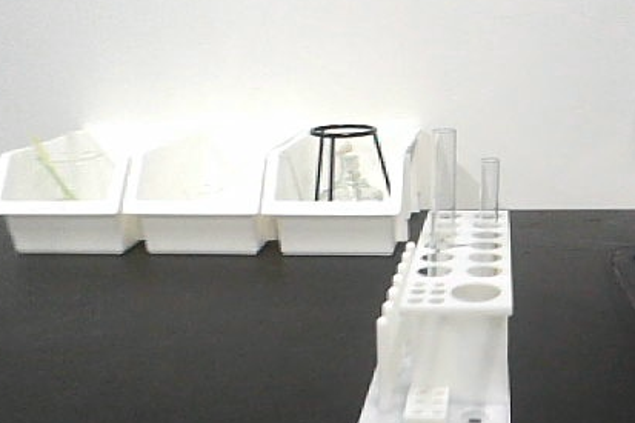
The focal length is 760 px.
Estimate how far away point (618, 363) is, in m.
0.59
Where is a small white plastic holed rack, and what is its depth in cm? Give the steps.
Position in the image: (438, 389)
Edges: (376, 325), (505, 328)
Apparent size = sqrt((505 - 376)^2 + (328 - 325)^2) = 129 px
Actual size ≈ 8.4 cm
Distance = focal length * actual size / apparent size = 760 * 8.4 / 129 = 49.5 cm
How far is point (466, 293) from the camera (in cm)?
48.3
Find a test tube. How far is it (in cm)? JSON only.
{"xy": [489, 163], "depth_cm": 101.1}
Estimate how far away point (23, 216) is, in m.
0.87
